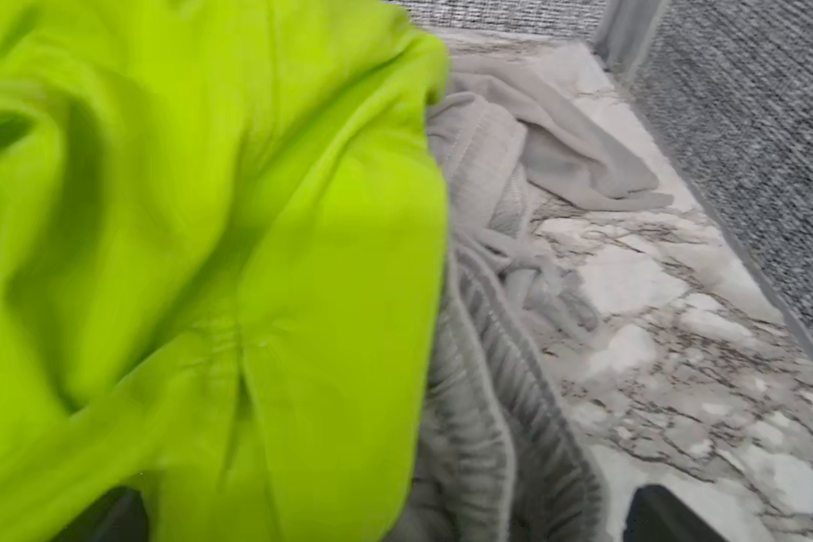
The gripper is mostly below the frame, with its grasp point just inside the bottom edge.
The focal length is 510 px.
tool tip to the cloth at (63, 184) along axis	0.05 m
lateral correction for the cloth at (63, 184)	Left
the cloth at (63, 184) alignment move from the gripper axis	Left by 0.07 m; up by 0.04 m
